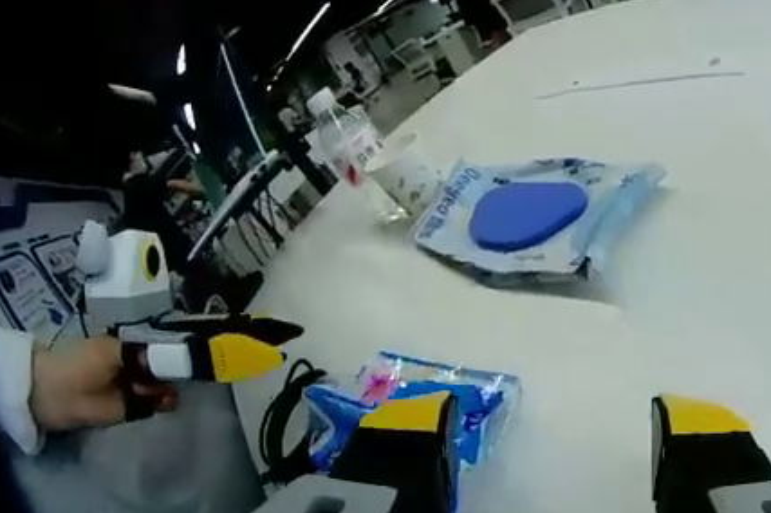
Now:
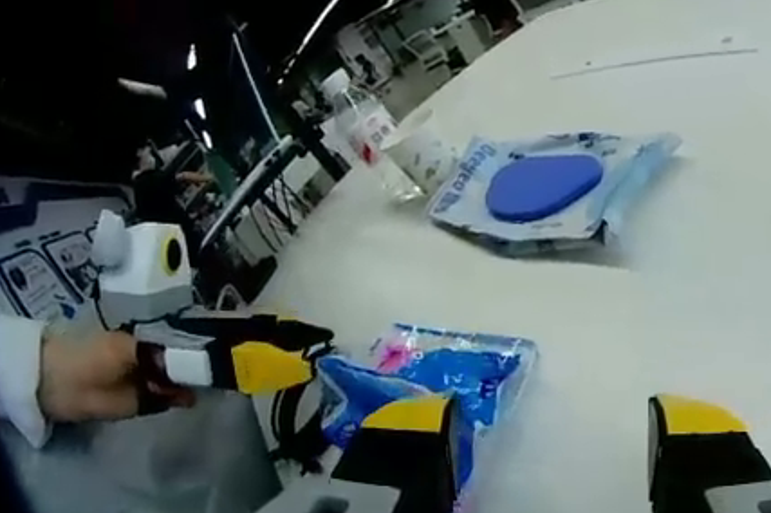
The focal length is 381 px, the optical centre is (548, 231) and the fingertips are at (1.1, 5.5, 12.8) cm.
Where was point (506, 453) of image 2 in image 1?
[491, 487]
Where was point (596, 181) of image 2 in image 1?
[581, 211]
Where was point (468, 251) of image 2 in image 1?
[452, 279]
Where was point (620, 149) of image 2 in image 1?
[604, 177]
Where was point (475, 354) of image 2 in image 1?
[459, 387]
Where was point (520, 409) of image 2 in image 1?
[504, 445]
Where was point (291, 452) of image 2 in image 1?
[280, 476]
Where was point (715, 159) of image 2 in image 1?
[701, 190]
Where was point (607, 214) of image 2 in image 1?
[591, 249]
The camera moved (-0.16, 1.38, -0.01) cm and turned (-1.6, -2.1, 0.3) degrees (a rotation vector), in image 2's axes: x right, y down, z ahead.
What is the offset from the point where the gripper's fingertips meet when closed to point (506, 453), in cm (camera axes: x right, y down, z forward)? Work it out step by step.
In image 1: (491, 487)
Lens distortion: too large to triangulate
Depth ~ 16.0 cm
Right of the camera ~ -2.0 cm
Down from the camera ~ 10.7 cm
Offset = (right, down, depth) - fingertips = (-2.0, 10.7, 16.0) - (1.1, 5.5, 12.8) = (-3.1, 5.2, 3.2) cm
Is that point where the fingertips would close? no
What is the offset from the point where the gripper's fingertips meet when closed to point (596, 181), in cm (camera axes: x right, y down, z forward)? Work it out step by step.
In image 1: (581, 211)
Lens distortion: small
Corrected for the turn = (581, 211) rotated by (1.6, 2.1, -0.3) degrees = (595, 200)
Shift in y = 200 - 181 = 19 px
Pixels from centre = 200 - 231 = -31 px
Depth = (focal length * move down - pixels from centre * move ahead) / shift = (381 * 1.38 - (-31) * (-0.01)) / 19 = (525.78 - 0.31) / 19 = 525.47 / 19 = 27.7 cm
Right of the camera = (x - centre x) * depth / focal length = (596 - 548) * 27.7 / 381 = 3.5 cm
Down from the camera = (y - centre y) * depth / focal length = (181 - 231) * 27.7 / 381 = -3.6 cm
Offset = (right, down, depth) - fingertips = (3.5, -3.6, 27.7) - (1.1, 5.5, 12.8) = (2.4, -9.1, 14.9) cm
Is that point where the fingertips would close? no
